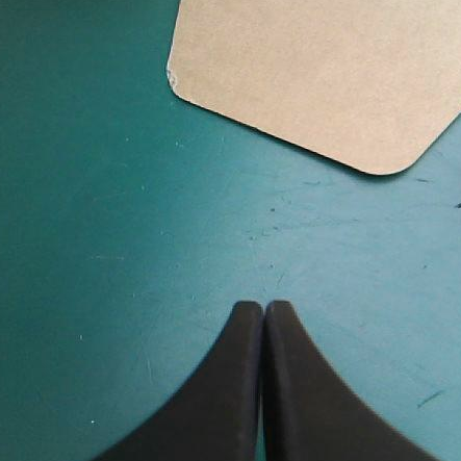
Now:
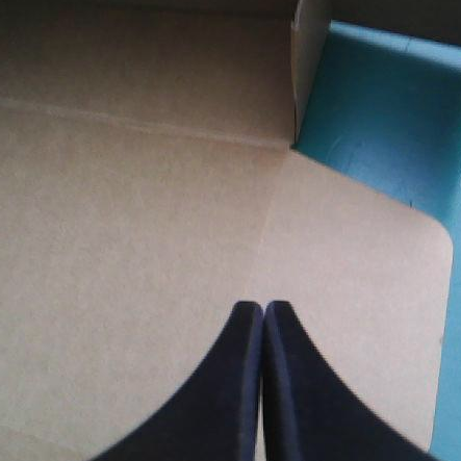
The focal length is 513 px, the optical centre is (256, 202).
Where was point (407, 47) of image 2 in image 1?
out of view
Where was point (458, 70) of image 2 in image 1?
out of view
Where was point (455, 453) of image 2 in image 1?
[454, 361]
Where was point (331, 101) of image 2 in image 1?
out of view
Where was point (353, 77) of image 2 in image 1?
out of view
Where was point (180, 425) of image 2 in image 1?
on the gripper
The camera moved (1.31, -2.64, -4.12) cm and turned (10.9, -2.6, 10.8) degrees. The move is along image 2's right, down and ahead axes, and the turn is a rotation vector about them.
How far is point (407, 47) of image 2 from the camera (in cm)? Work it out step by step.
Same point in image 1: out of view, so can't triangulate
Estimated depth: about 33.6 cm
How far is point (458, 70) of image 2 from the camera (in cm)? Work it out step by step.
Same point in image 1: out of view, so can't triangulate
Estimated depth: about 32.0 cm
